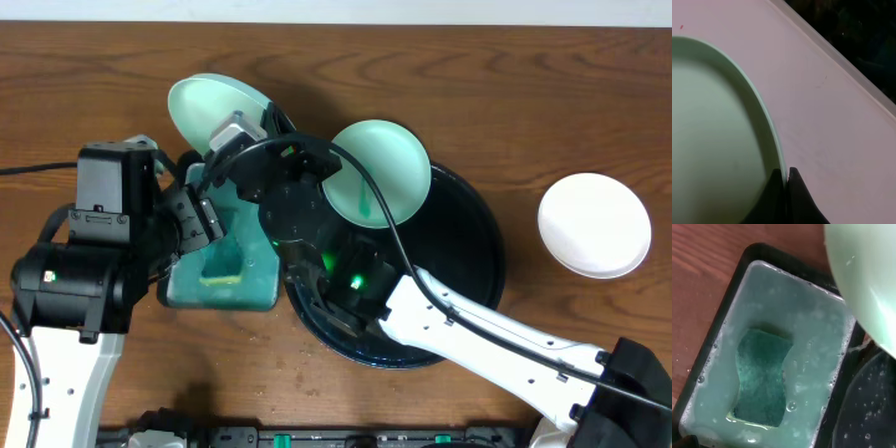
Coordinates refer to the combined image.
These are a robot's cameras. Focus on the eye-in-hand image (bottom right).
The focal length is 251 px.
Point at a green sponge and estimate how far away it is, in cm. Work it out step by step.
Position in the image: (762, 376)
Edges: (756, 423), (766, 332)
Size in pixels = sqrt((766 - 756)**2 + (423 - 332)**2) = 92 px
Real size ~ 11.6 cm
Distance = focal length * real size / size in pixels = 251 * 11.6 / 92 = 31.6 cm
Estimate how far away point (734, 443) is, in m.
0.321
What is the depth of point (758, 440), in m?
0.328
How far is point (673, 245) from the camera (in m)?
0.333
